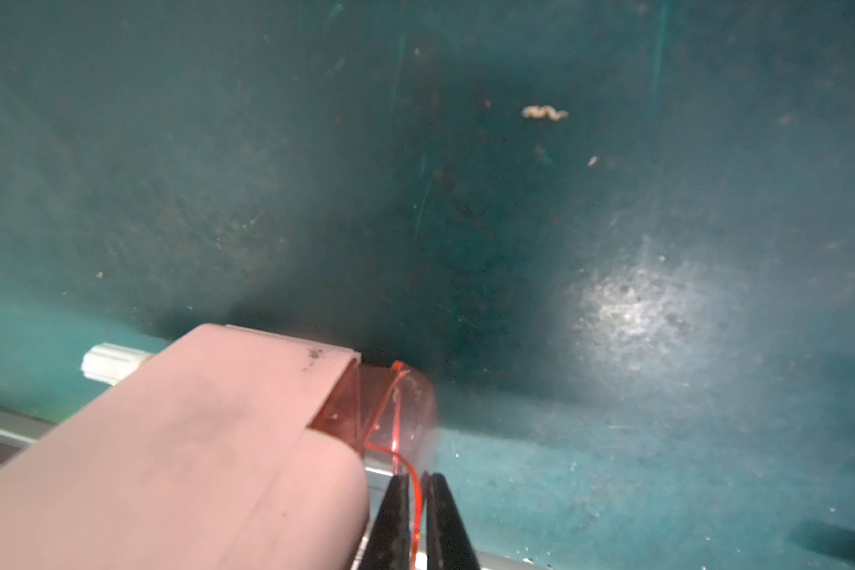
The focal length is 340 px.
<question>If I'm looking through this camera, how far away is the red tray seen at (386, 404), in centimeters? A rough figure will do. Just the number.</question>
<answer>10</answer>
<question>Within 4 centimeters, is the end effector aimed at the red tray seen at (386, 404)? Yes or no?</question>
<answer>Yes</answer>
